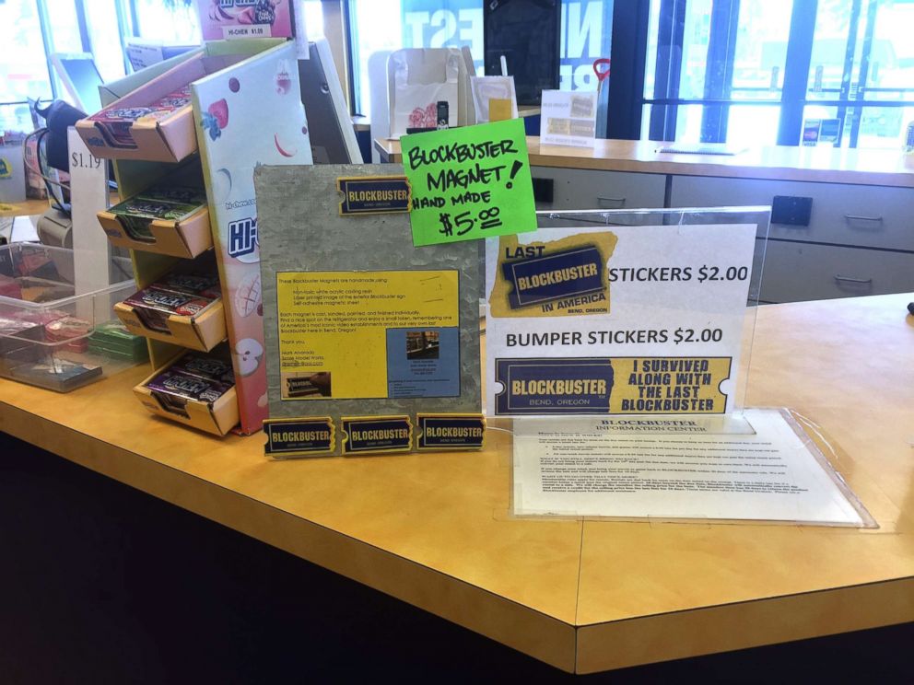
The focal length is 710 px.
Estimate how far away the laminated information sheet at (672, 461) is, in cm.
72.9
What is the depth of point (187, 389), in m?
0.830
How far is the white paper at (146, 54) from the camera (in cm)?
118.5
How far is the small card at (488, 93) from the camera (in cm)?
309.8
